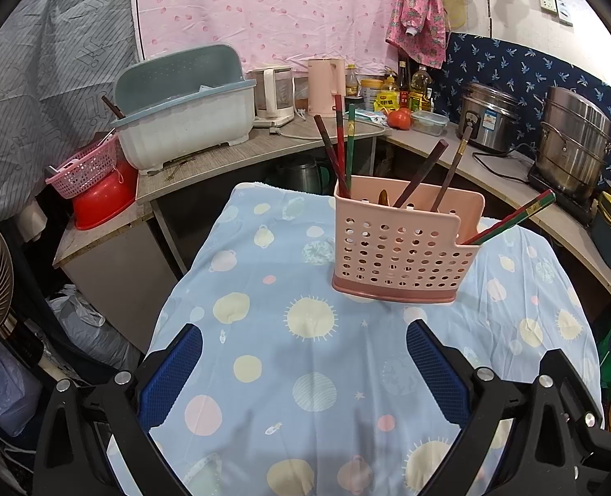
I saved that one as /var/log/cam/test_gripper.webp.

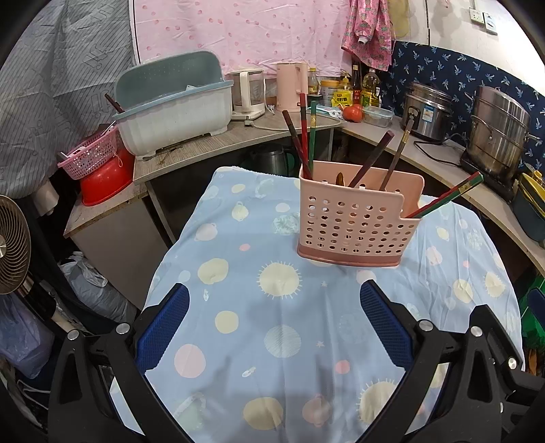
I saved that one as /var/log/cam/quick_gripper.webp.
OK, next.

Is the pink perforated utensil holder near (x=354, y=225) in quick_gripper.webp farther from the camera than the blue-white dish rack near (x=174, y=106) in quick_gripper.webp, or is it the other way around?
The blue-white dish rack.
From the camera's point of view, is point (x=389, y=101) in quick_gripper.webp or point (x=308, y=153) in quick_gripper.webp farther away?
Point (x=389, y=101) in quick_gripper.webp.
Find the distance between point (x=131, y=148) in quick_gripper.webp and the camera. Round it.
21 inches.
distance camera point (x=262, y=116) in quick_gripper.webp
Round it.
33 inches.
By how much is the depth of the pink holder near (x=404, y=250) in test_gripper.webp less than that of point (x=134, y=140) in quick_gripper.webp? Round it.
9 inches.
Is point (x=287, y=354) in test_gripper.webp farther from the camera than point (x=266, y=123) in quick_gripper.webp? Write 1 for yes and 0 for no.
0
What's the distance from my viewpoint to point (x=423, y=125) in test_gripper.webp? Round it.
32 inches.
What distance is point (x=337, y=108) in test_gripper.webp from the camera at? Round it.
10 inches.
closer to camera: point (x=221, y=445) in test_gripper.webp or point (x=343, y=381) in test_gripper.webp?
Point (x=221, y=445) in test_gripper.webp.
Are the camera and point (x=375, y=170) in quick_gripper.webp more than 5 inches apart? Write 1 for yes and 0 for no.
1
